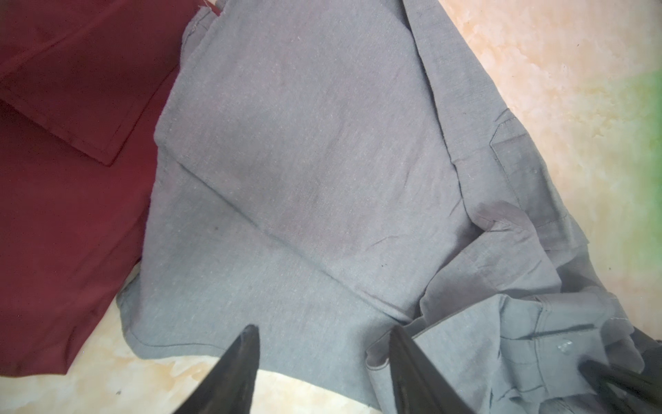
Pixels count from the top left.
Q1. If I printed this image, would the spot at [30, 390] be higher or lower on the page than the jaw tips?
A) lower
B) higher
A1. A) lower

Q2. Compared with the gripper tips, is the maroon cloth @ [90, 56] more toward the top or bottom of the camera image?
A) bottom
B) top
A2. B) top

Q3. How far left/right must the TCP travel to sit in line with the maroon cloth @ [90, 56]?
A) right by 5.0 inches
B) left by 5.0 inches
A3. B) left by 5.0 inches

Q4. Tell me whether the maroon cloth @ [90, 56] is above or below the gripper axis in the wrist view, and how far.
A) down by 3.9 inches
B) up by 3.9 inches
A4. B) up by 3.9 inches

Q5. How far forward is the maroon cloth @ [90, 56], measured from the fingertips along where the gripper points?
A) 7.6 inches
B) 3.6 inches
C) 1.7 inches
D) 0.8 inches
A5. B) 3.6 inches

